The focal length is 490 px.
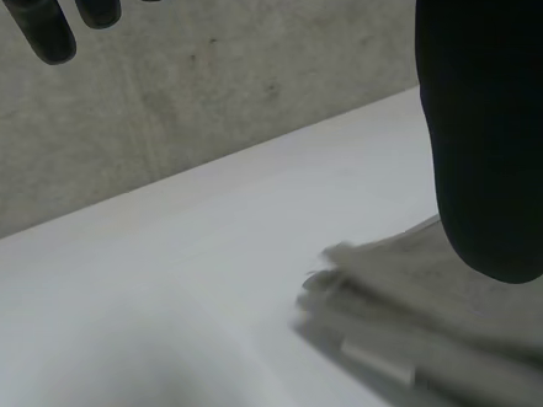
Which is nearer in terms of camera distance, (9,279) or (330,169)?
(9,279)

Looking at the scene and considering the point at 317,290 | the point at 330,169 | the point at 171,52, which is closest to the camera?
the point at 317,290

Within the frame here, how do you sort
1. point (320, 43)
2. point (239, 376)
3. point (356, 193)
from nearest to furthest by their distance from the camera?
point (239, 376)
point (356, 193)
point (320, 43)

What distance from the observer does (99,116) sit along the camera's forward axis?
62.2 cm

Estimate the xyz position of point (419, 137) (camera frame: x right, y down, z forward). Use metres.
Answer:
(0.177, -0.081, 0.587)

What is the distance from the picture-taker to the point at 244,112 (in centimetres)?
73.2

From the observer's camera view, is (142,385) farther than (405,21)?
No

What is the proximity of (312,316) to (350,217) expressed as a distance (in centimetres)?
13.4

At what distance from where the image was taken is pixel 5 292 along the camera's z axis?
1.427 ft

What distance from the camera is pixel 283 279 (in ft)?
1.13

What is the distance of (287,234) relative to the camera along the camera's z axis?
0.41 metres

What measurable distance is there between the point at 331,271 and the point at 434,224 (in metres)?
0.09

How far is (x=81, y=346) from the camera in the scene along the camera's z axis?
32.8cm

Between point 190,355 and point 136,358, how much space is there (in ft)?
0.12

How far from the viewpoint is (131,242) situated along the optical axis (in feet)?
1.55

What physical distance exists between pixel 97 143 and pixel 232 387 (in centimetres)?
45.9

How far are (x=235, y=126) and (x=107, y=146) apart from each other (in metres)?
0.19

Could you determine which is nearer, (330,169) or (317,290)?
(317,290)

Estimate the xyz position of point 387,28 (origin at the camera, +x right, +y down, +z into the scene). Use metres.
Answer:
(0.203, -0.308, 0.842)

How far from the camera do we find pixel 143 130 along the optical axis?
65.8 cm

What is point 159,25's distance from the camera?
0.64m

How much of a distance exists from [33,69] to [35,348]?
14.81 inches

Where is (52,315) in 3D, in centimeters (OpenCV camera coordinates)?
(-17.3, 8.8, 37.6)
